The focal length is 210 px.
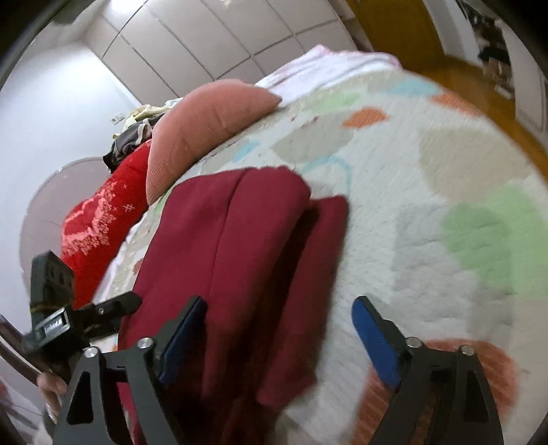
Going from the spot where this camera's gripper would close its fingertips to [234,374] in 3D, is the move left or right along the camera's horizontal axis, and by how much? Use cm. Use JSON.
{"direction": "left", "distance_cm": 2.5}

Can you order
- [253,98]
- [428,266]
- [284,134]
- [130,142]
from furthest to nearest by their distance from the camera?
1. [130,142]
2. [253,98]
3. [284,134]
4. [428,266]

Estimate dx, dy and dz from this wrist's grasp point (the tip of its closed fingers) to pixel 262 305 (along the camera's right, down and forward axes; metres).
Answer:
(-0.008, 0.002, -0.005)

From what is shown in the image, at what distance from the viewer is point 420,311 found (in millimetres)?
88

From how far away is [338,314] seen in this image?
116 mm

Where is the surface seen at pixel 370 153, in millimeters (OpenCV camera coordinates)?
(91, -85, 173)

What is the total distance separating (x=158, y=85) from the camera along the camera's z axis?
1.454 meters

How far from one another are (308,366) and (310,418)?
3.3 cm

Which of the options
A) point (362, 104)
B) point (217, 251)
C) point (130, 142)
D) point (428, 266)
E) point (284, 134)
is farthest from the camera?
point (130, 142)

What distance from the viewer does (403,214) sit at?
0.124m

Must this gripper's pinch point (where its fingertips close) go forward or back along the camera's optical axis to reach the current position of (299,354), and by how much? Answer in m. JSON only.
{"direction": "back", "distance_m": 0.023}

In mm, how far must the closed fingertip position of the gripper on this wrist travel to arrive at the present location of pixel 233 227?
56

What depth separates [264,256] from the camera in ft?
0.400

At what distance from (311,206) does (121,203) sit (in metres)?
0.642

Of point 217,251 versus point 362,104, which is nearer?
point 217,251

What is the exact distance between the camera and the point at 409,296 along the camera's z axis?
0.096 m

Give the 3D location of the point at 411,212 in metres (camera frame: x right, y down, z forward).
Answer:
(0.093, -0.021, 0.121)

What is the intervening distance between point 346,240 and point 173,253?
140 millimetres

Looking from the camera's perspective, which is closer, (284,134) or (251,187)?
(251,187)

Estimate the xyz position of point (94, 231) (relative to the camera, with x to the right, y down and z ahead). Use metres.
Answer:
(-0.552, -0.034, 0.469)

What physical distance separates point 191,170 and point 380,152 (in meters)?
0.418

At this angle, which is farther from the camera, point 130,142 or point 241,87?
point 130,142

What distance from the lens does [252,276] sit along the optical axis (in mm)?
118

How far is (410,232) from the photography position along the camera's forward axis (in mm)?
114

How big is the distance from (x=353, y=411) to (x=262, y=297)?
85 mm

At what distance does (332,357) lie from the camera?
4.04 inches

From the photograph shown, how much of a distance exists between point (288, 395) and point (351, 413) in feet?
0.126
